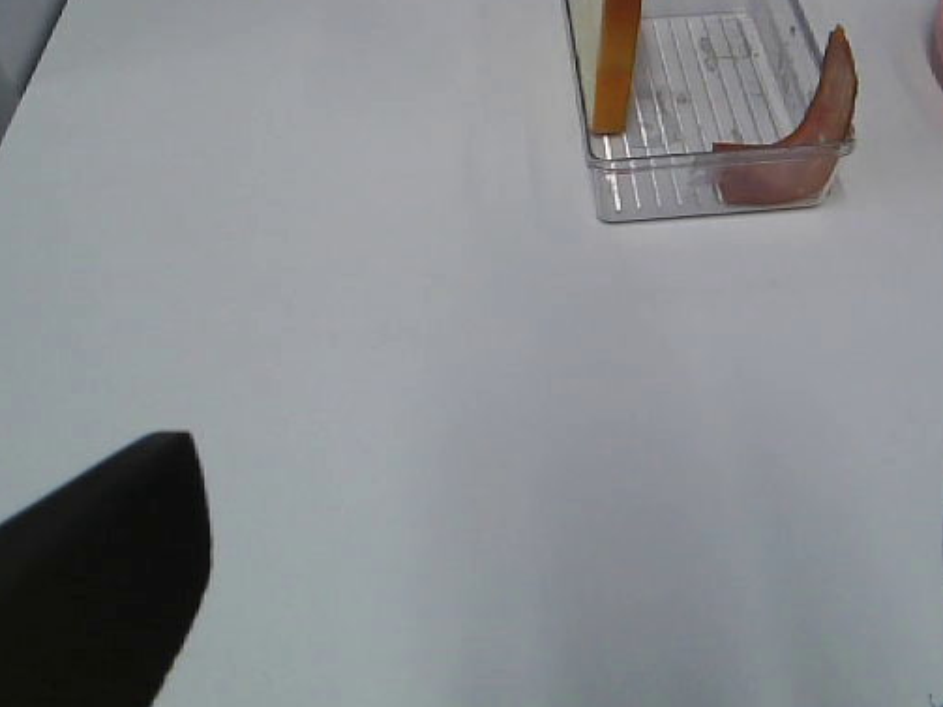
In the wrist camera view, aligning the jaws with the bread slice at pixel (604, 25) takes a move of 1.9 cm right and 1.1 cm up.
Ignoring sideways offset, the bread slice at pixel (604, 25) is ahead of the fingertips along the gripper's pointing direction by 38.0 cm.
